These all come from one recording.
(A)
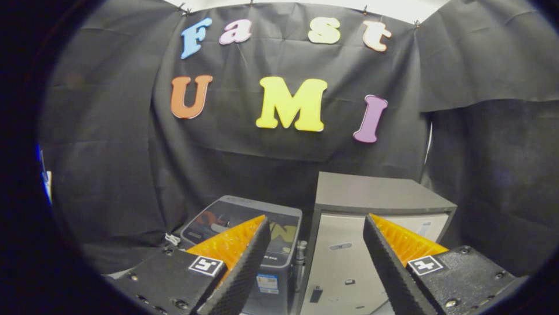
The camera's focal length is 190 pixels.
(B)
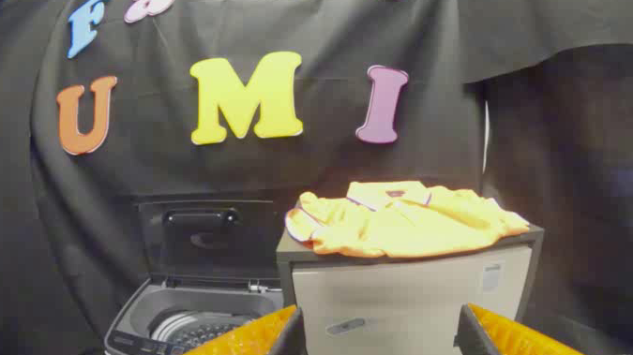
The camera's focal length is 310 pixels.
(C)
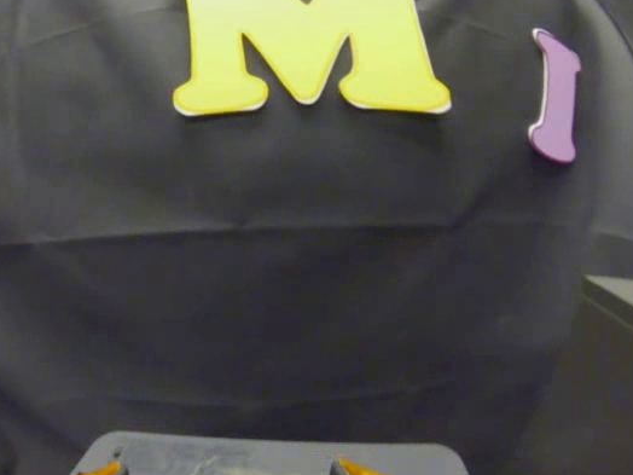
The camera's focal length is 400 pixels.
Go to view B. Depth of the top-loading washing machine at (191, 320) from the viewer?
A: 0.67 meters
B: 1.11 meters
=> A: 0.67 meters
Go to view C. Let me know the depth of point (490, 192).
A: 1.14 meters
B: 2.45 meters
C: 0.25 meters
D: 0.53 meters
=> D: 0.53 meters
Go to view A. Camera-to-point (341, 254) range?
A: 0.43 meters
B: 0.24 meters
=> A: 0.43 meters
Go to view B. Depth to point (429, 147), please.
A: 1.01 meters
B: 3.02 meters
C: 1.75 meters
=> A: 1.01 meters
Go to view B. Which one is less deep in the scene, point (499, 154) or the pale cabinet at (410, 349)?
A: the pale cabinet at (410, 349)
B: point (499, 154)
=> A: the pale cabinet at (410, 349)
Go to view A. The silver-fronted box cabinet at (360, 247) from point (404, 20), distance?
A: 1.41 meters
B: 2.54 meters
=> A: 1.41 meters
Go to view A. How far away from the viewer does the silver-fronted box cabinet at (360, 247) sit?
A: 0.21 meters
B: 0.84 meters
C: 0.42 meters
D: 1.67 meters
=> C: 0.42 meters
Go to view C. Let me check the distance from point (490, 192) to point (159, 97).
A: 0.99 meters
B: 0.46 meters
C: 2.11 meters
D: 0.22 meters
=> B: 0.46 meters
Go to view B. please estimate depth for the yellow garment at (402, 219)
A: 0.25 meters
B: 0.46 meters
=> B: 0.46 meters
